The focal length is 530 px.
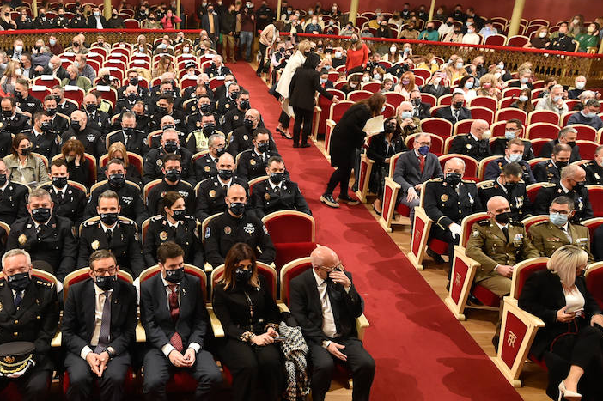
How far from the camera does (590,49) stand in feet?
46.1

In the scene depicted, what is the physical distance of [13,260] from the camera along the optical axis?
3041mm

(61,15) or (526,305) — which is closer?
(526,305)

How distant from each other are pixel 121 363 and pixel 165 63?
9.57 meters

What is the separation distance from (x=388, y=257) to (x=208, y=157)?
2256 mm

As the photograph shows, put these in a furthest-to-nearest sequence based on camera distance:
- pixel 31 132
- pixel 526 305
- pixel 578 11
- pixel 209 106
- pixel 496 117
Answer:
pixel 578 11, pixel 496 117, pixel 209 106, pixel 31 132, pixel 526 305

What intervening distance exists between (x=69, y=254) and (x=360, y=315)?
2368 millimetres

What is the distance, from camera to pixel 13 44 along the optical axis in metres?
12.2

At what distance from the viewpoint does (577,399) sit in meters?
3.75

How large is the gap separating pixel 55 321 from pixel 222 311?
3.68ft

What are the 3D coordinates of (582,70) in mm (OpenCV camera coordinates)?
(6007, -2839, 13396)

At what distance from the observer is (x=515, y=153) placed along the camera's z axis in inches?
242

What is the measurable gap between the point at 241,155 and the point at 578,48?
35.9 ft

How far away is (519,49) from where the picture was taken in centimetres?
1393

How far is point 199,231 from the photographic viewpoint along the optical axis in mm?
4585

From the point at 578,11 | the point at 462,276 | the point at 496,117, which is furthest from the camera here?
the point at 578,11

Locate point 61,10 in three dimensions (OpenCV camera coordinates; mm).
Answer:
(-7186, -5691, 14915)

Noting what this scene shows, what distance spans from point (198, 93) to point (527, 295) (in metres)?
5.57

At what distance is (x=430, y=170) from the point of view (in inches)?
255

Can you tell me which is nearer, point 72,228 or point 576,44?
point 72,228

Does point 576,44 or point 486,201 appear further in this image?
point 576,44

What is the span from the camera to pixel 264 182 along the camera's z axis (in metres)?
5.32

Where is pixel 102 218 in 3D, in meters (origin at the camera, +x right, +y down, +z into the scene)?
(-1.58, 0.14, 3.95)
